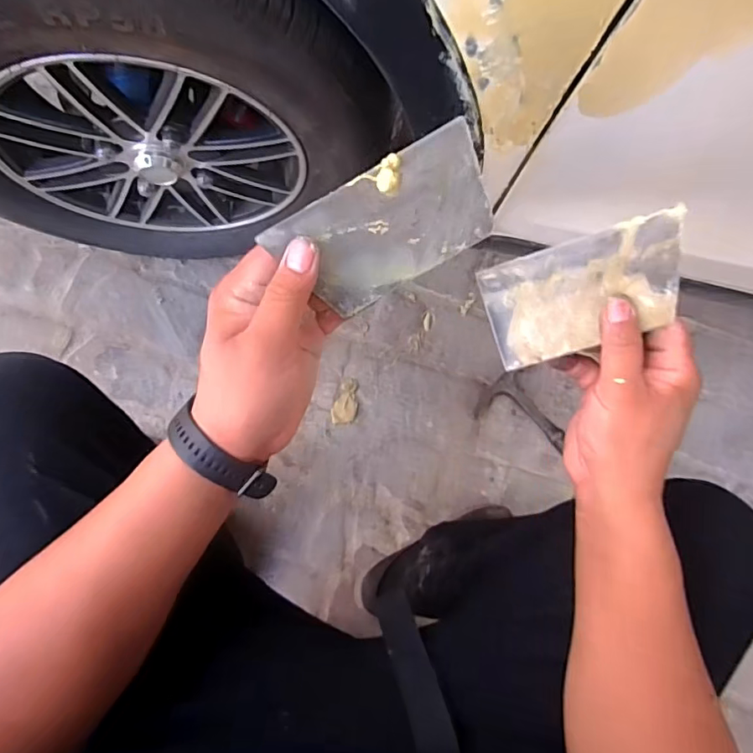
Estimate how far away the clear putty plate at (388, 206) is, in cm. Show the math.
Edges: (260, 246), (468, 125)
Real size ≈ 14.2 cm
Size in pixels = sqrt((468 - 260)^2 + (246 - 125)^2) = 241 px
Focal length ≈ 520 px
Depth = focal length * real size / size in pixels = 520 * 14.2 / 241 = 30.6 cm
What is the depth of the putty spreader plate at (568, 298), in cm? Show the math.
Edges: (487, 319), (681, 256)
Real size ≈ 14.1 cm
Size in pixels = sqrt((681 - 487)^2 + (319 - 256)^2) = 204 px
Depth = focal length * real size / size in pixels = 520 * 14.1 / 204 = 35.9 cm
